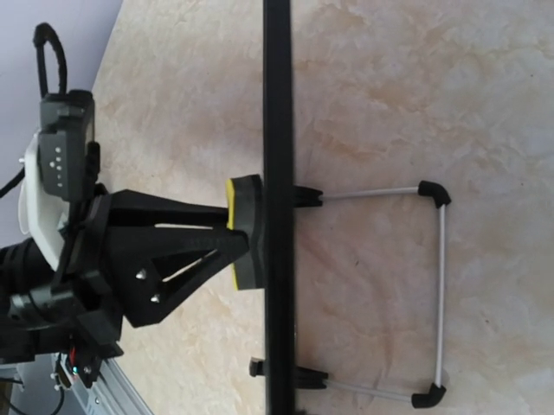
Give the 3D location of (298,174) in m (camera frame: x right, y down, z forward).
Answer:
(0.023, -0.030, 0.392)

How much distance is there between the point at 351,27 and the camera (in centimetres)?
36.5

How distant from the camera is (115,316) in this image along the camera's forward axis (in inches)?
9.16

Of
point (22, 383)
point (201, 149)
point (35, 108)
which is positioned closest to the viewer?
point (201, 149)

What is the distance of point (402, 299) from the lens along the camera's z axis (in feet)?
1.029

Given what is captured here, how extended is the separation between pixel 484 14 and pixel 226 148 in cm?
27.4

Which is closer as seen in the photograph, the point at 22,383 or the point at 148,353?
the point at 148,353

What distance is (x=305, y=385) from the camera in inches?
13.75

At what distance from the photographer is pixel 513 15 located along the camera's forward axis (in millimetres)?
274

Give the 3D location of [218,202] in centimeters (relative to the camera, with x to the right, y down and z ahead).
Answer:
(-5.6, -0.5, 45.4)

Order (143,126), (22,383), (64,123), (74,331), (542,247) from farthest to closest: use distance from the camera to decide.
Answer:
1. (22,383)
2. (74,331)
3. (143,126)
4. (542,247)
5. (64,123)

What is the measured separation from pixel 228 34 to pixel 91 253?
33.3cm

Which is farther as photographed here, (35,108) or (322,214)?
(35,108)

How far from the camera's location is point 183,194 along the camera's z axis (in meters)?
0.496

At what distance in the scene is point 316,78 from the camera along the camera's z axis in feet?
1.265

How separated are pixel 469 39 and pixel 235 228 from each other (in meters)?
0.218

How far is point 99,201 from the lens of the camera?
25.6 cm

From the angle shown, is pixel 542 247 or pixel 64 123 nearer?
pixel 64 123

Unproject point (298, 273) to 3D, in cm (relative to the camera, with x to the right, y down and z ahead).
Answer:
(2.2, 5.7, 38.1)

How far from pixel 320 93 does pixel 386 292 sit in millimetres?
180

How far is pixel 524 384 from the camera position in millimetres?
250

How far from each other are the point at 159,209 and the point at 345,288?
16.5 cm

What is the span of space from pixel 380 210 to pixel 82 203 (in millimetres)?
212
